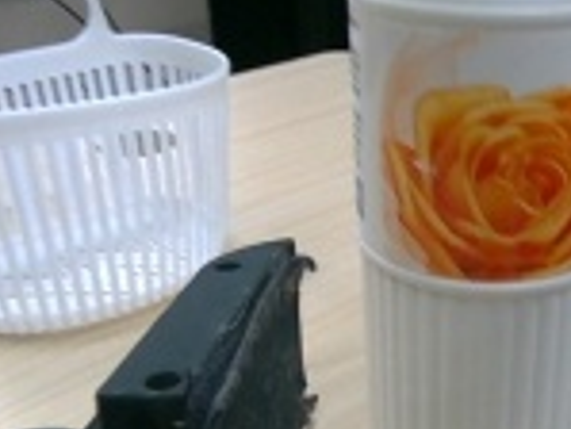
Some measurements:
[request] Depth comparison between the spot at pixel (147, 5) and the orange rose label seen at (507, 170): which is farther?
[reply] The spot at pixel (147, 5) is the farther one.
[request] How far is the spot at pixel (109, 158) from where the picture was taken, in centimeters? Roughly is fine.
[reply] Depth: 34cm.
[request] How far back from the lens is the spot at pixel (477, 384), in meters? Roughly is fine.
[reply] That's 0.16m.
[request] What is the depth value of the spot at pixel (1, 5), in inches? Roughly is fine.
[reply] It's about 68in away.
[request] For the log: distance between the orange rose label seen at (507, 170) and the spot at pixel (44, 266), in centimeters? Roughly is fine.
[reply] That's roughly 24cm.
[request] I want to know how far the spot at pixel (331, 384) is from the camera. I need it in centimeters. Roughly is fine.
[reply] I'd say 32cm.
